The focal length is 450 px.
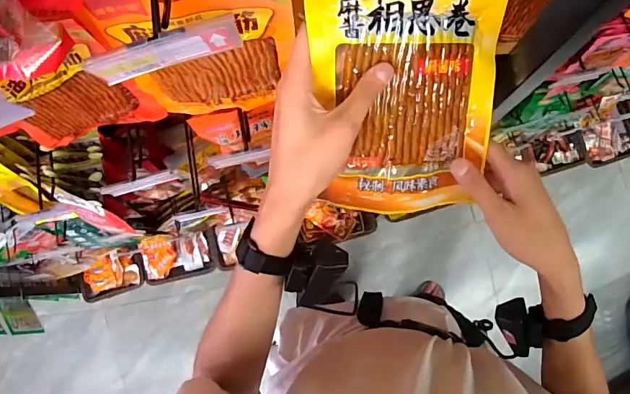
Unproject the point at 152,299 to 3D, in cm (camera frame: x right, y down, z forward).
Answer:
(-62.3, 40.0, 159.4)

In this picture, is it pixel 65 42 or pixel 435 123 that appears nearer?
pixel 65 42

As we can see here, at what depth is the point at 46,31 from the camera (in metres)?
0.217

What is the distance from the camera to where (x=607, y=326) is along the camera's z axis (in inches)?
59.66

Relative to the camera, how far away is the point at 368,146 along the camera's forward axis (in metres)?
0.390

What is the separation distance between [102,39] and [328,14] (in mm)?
195

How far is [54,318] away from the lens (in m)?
1.651

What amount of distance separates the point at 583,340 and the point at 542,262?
0.362 feet

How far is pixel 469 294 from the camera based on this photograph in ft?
5.572

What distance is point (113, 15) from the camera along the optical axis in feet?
1.001

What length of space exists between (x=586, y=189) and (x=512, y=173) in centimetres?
168.7

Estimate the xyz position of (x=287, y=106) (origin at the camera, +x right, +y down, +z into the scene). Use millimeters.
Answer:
(-22, -71, 343)

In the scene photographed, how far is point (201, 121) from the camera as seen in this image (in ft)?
1.921

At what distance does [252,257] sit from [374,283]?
1.487 meters

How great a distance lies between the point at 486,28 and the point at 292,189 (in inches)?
8.34

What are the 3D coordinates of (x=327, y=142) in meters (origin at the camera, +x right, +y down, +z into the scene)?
(0.010, -0.043, 0.344)

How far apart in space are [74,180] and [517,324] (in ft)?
2.164

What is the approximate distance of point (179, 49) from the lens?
260 millimetres

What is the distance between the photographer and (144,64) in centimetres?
26.8
